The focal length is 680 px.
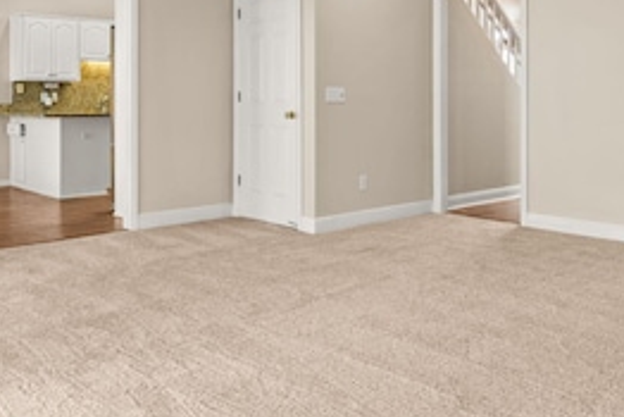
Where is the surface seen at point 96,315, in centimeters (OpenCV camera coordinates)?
(-111, 53, 358)

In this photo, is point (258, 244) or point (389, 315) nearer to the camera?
point (389, 315)

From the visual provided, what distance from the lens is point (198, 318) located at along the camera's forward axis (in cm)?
356

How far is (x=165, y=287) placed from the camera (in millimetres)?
4105

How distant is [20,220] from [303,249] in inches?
111

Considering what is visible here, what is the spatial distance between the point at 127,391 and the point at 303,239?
2846 mm

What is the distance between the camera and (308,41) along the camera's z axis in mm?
5521

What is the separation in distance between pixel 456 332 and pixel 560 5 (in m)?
3.45

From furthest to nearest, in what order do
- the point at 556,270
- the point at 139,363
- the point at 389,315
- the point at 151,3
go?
1. the point at 151,3
2. the point at 556,270
3. the point at 389,315
4. the point at 139,363

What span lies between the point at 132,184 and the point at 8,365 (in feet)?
9.40

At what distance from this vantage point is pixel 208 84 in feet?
19.9

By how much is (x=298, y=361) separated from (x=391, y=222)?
3275 mm

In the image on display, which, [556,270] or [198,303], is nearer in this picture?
[198,303]

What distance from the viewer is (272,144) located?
5990 mm

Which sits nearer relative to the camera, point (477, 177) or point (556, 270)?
point (556, 270)

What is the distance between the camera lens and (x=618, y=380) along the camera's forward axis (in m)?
2.90

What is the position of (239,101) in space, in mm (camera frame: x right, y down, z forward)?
(-683, -1009, 6235)

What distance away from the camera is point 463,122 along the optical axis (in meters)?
7.07

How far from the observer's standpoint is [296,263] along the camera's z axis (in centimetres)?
470

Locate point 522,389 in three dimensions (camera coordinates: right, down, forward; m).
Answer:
(0.79, 0.66, 2.79)

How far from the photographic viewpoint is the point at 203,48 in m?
6.00

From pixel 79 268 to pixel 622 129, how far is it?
13.6 feet

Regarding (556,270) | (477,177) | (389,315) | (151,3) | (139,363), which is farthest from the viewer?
(477,177)
